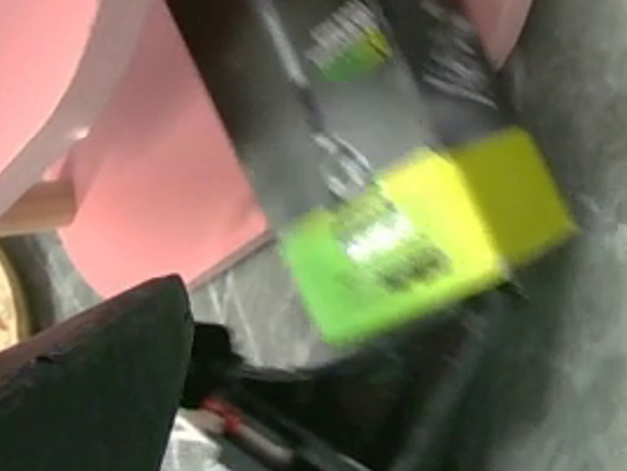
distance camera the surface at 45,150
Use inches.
11.1 inches
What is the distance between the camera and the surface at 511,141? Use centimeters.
33.5 centimeters
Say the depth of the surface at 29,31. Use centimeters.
26.7 centimeters
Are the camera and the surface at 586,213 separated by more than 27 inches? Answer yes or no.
No
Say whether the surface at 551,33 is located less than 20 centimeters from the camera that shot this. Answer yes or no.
No
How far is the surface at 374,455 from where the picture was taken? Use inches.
13.4 inches
